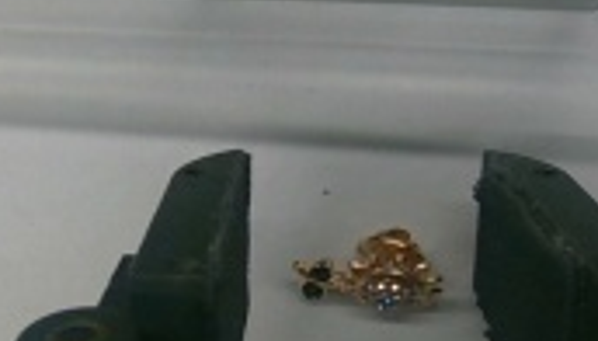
From where this photo was taken, how far away is the spot at <71, 234>?

About 12.5 cm.

Check whether the camera can see a small gold trinket. Write 1 for yes and 0 for no.

1

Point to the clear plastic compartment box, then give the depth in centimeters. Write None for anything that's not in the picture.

None

